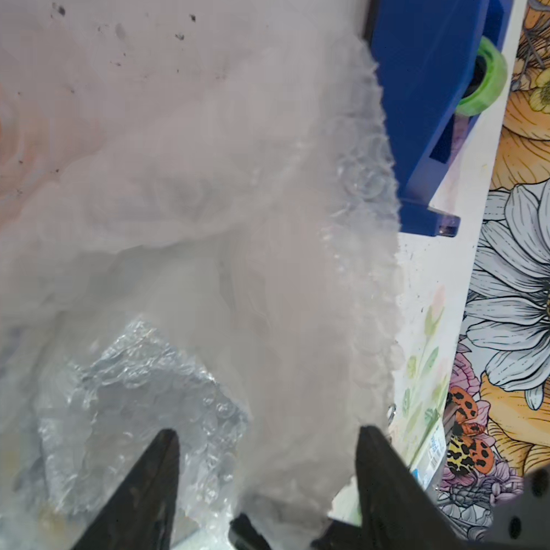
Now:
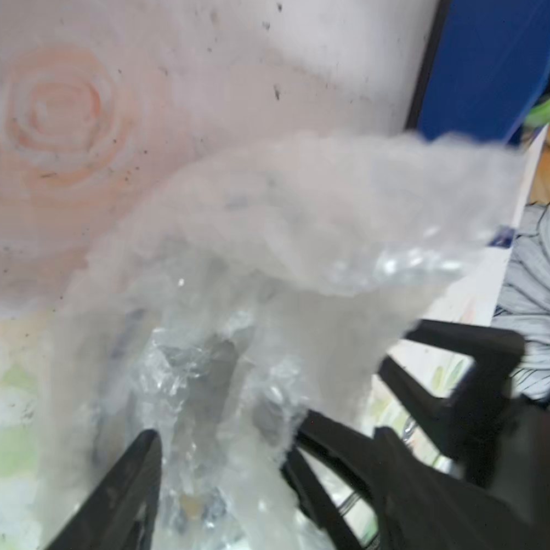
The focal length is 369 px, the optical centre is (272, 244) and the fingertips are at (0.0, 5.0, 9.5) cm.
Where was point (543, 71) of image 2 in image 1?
[466, 64]
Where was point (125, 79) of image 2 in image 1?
[27, 101]
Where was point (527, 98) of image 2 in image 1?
[454, 91]
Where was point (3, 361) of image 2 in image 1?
out of view
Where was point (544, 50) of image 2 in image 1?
[466, 43]
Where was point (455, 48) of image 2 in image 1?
[387, 46]
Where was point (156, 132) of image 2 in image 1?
[66, 150]
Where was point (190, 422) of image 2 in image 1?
[123, 433]
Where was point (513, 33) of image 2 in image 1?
[438, 27]
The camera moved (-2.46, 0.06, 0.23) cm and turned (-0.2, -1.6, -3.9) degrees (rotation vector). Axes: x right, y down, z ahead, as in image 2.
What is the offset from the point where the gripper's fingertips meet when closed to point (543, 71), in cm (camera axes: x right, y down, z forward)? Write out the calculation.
Same point in image 1: (466, 64)
Lens distortion: small
Without the rotation = (466, 64) rotated by (0.2, 1.6, 3.9) degrees = (492, 74)
Disparity in x = 492 - 543 = -51 px
Pixels from centre = 492 - 272 = 220 px
Depth = (focal length * move right - pixels from centre * move ahead) / disparity = (369 * (-2.46) - 220 * 0.23) / (-51) = (-907.74 - 50.6) / (-51) = -958.34 / (-51) = 18.8 cm
Right of the camera ~ 13.8 cm
Down from the camera ~ -8.3 cm
From the fingertips = (right, down, depth) - fingertips = (13.8, -8.3, 18.8) - (0.0, 5.0, 9.5) = (13.8, -13.3, 9.3) cm
If I closed now, would that point be between the fingertips? no
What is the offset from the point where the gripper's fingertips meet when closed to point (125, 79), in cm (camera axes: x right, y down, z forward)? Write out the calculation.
Same point in image 1: (27, 101)
Lens distortion: small
Without the rotation = (27, 101) rotated by (0.2, 1.6, 3.9) degrees = (51, 86)
Disparity in x = 51 - 125 = -74 px
Pixels from centre = 51 - 272 = -221 px
Depth = (focal length * move right - pixels from centre * move ahead) / disparity = (369 * (-2.46) - (-221) * 0.23) / (-74) = (-907.74 - (-50.83)) / (-74) = -856.91 / (-74) = 11.6 cm
Right of the camera ~ -4.6 cm
Down from the camera ~ -4.9 cm
From the fingertips = (right, down, depth) - fingertips = (-4.6, -4.9, 11.6) - (0.0, 5.0, 9.5) = (-4.6, -9.9, 2.1) cm
If I closed now, would that point be between the fingertips? no
